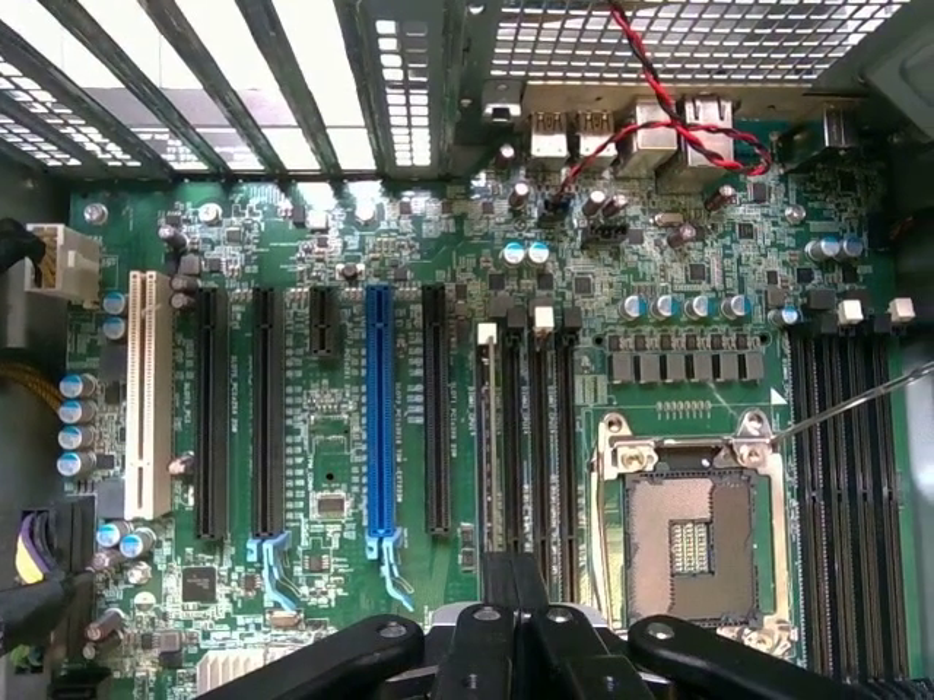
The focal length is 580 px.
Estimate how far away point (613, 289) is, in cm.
22.4
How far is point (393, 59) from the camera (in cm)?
14.1
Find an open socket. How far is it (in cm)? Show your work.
Pixel: (691, 534)
Endpoints: (591, 536), (787, 532)
Apparent size = √((787 - 591)² + (536 - 532)²) = 196 px
Real size ≈ 7.7 cm
Distance from the camera = focal length × real size / apparent size = 580 × 7.7 / 196 = 22.8 cm
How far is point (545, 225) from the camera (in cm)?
22.4
